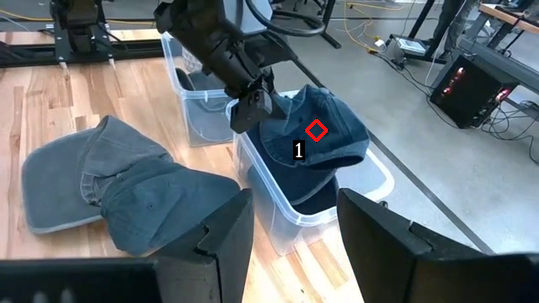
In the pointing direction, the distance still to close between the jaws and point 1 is three hundred forty-three millimetres.
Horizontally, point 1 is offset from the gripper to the right.
